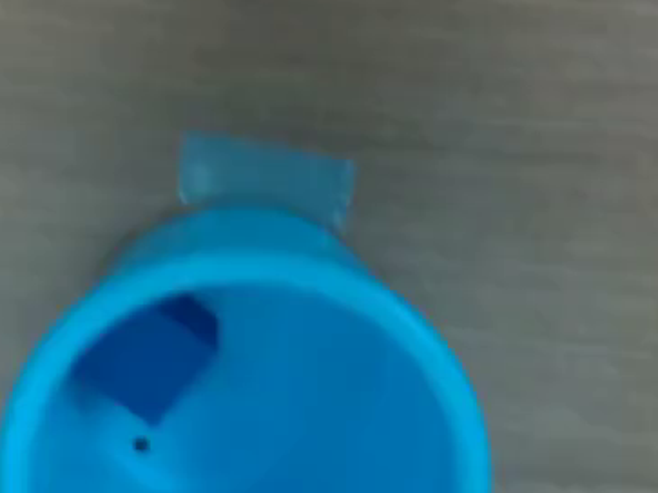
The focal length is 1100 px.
Where in the image do you see a blue bin, and how far from the camera (in cm)?
(376, 412), 27.8 cm
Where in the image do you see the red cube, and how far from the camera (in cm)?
red cube not found
Would you say point (278, 423) sits under 60 cm away from the camera?
yep
